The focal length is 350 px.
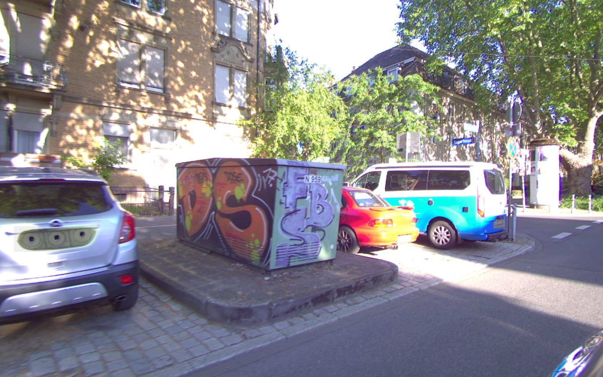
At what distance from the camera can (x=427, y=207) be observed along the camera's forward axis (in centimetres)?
888

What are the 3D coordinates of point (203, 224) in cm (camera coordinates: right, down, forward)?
(-175, 62, 626)

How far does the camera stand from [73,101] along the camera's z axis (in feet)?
46.1

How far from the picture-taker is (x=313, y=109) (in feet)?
54.7

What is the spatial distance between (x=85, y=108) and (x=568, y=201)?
1084 inches

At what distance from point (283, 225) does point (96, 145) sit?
1129 cm

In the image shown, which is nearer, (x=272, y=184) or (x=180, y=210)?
(x=272, y=184)

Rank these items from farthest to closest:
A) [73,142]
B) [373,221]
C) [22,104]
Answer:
1. [73,142]
2. [22,104]
3. [373,221]

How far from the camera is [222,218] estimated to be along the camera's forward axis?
18.8 ft

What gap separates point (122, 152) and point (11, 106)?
4.25 meters

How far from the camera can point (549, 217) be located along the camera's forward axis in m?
15.7

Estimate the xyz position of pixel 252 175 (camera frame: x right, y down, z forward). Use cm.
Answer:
(-72, -19, 513)

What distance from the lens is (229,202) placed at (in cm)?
552

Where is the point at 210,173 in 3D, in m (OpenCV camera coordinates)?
(-1.58, -0.26, 6.07)

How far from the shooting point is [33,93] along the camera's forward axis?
12830mm

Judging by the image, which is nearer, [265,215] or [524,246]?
[265,215]

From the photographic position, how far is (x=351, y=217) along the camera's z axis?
7322 mm

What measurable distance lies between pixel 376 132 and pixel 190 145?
503 inches

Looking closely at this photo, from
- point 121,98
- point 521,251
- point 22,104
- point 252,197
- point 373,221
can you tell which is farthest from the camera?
point 121,98

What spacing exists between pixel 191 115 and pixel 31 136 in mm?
6541

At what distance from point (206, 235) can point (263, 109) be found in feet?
50.0

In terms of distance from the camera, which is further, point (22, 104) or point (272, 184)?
point (22, 104)

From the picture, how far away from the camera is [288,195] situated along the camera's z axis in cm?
486
